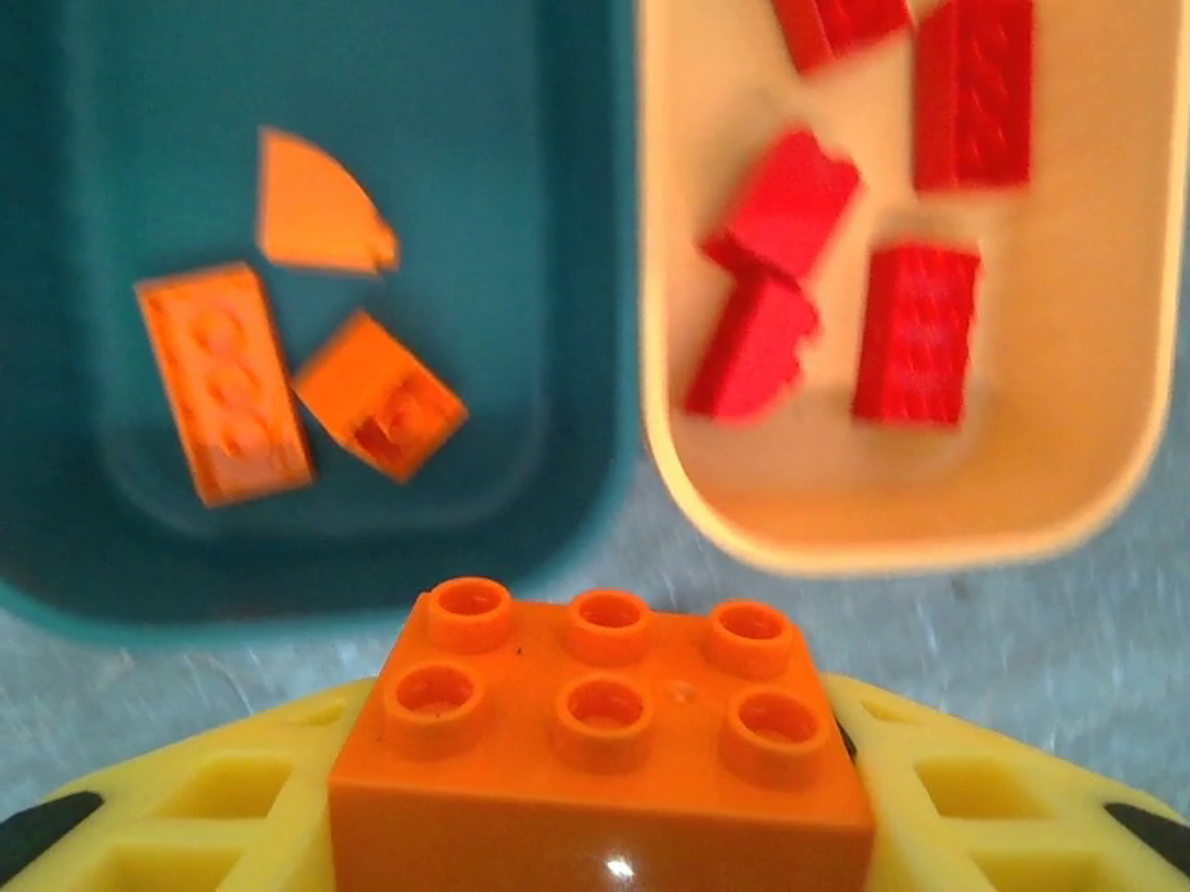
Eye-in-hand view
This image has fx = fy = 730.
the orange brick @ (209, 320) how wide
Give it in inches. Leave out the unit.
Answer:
1.3
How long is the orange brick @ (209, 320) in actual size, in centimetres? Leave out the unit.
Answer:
6.6
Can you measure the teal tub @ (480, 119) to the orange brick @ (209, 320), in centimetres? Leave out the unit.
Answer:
10.4
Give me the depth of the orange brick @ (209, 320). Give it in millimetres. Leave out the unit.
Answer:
212
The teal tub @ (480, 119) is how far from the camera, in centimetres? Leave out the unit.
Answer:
23.3
